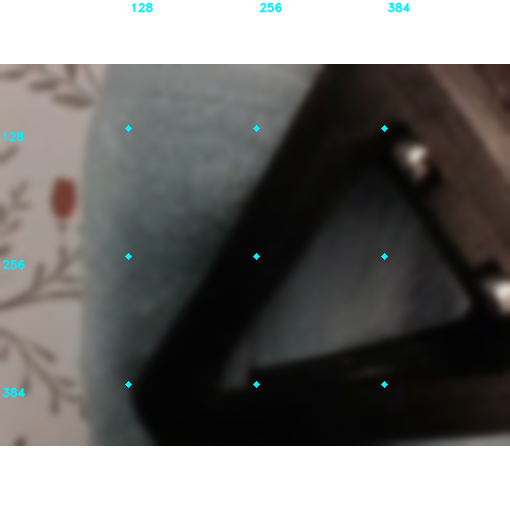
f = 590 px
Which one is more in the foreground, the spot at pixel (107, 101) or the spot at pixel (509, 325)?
spot at pixel (509, 325)
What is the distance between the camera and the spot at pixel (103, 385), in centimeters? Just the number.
10
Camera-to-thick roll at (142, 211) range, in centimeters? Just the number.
9
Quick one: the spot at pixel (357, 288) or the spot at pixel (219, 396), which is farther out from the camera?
spot at pixel (357, 288)
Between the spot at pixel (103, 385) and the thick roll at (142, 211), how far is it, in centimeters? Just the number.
3
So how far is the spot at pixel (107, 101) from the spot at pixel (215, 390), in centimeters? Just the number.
5
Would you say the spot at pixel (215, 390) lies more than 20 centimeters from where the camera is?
no
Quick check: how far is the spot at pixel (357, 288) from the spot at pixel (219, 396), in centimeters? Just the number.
5
